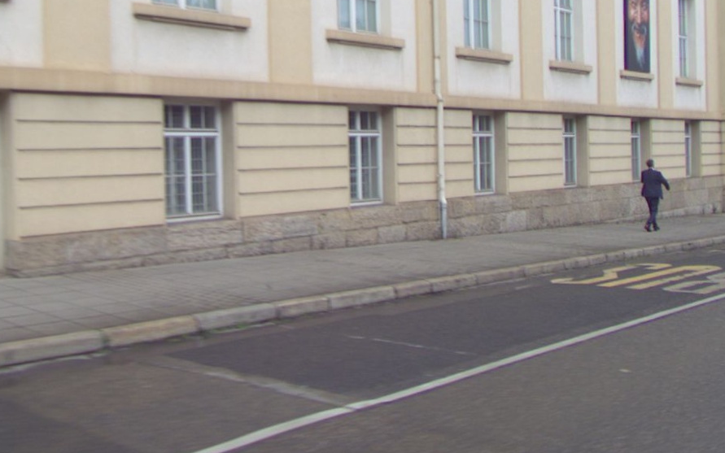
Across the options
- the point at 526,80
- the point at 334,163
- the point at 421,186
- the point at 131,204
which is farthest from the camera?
the point at 526,80

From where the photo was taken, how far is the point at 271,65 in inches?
558

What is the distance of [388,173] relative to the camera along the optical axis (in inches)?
677

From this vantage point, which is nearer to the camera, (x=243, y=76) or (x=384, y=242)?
(x=243, y=76)

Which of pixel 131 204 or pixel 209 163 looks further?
pixel 209 163

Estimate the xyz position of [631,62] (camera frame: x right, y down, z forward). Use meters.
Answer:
(8.02, -4.85, 26.18)

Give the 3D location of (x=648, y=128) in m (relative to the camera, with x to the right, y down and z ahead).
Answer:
(8.92, -3.05, 27.66)

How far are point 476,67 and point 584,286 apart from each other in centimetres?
860

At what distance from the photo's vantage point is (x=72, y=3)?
35.8 feet

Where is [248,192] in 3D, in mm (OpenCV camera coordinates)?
(-1957, -551, 13729)

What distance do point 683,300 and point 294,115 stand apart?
273 inches

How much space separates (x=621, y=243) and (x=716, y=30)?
57.5 feet

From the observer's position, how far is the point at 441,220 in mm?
18147

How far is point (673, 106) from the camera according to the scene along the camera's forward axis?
28.4 m

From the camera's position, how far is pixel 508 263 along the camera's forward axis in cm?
1360

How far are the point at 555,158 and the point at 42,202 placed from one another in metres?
15.1

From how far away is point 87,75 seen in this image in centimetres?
1102

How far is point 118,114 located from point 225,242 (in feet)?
9.41

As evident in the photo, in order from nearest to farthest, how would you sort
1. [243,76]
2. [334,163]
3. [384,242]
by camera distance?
1. [243,76]
2. [334,163]
3. [384,242]

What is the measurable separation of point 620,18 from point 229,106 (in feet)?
52.8

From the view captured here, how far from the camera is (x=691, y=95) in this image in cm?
3020

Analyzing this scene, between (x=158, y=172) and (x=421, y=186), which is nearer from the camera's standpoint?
(x=158, y=172)

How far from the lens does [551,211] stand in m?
22.2
